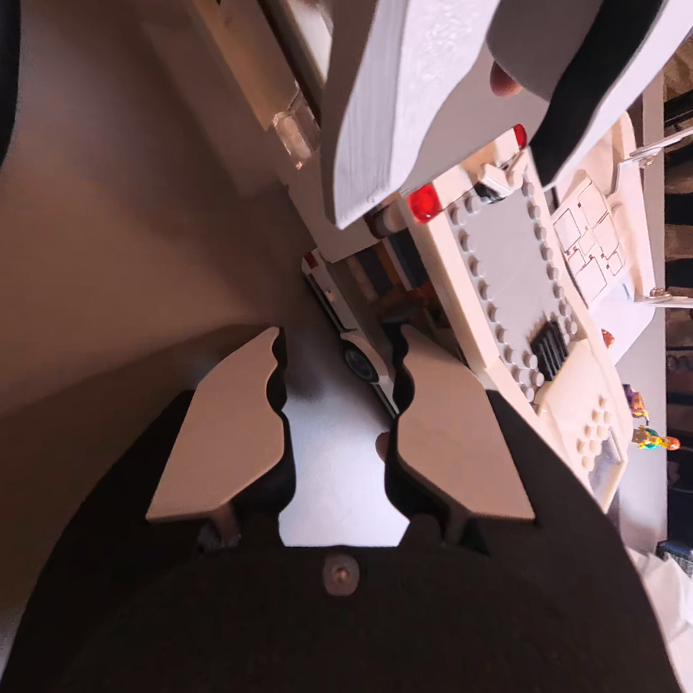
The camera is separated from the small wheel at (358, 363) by 0.155 meters.
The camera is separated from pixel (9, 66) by 0.094 meters.
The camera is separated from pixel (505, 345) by 0.105 meters.
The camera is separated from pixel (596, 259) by 0.286 meters.
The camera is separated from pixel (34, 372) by 0.103 meters.
